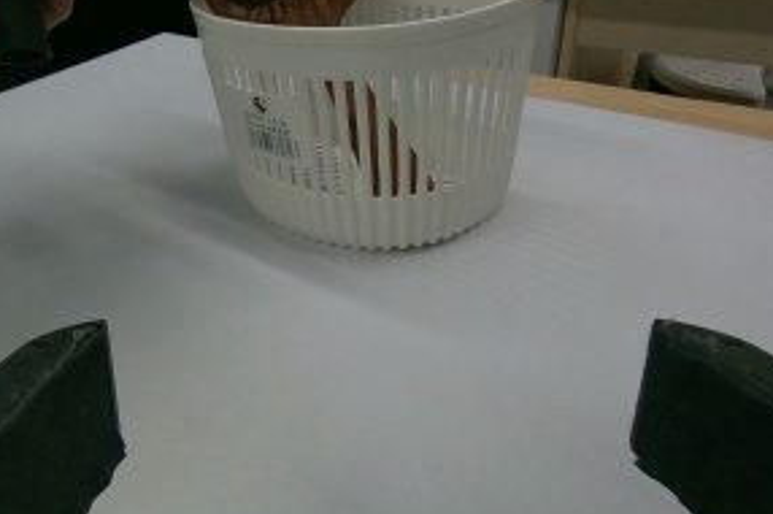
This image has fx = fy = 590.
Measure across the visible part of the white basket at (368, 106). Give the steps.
Physical size: about 13.6 cm
Edges: (220, 116), (520, 116)
Size in pixels = 520 - 220 = 300 px
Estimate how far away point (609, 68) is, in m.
1.61
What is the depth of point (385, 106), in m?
0.23
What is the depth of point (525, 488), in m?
0.18
